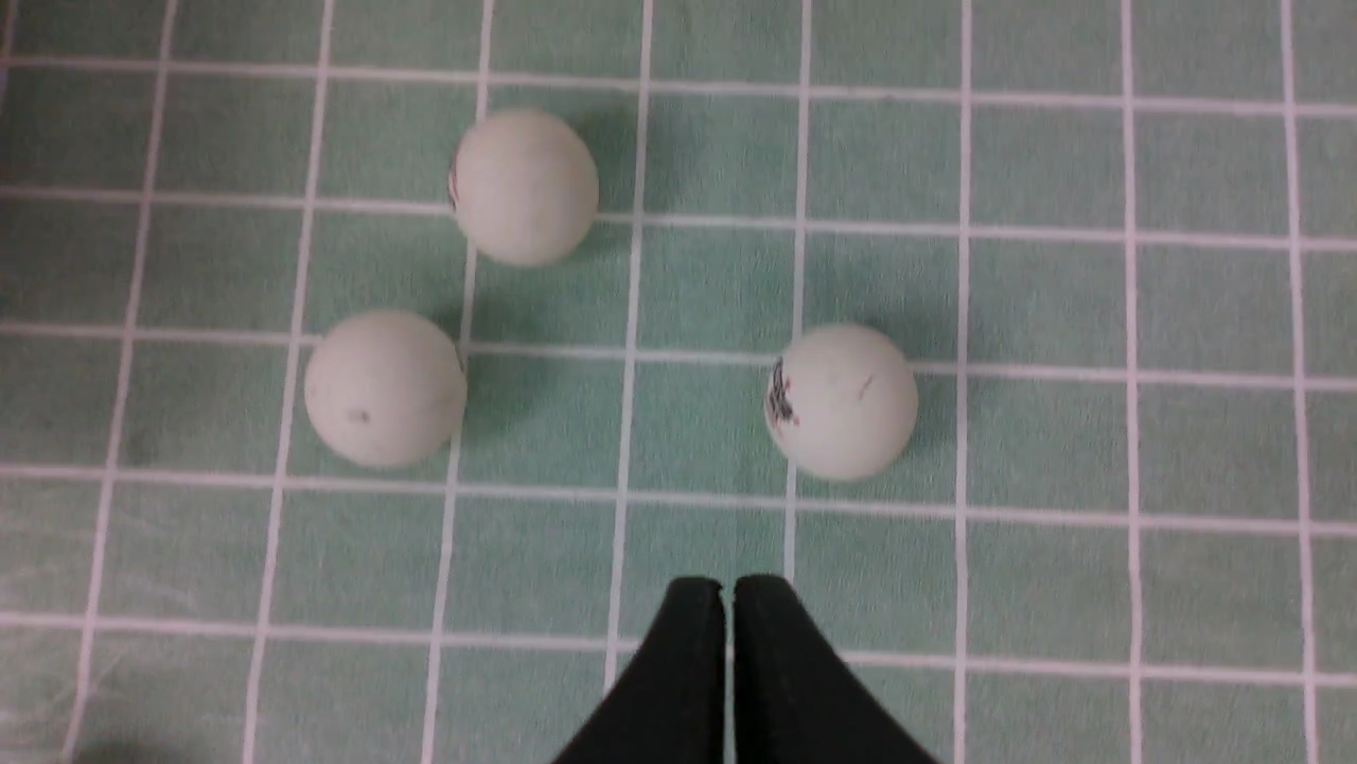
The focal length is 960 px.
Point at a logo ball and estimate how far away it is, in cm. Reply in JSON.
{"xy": [844, 401], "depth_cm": 24.3}
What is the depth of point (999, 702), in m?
0.26
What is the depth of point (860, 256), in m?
0.28
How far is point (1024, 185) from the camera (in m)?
0.28
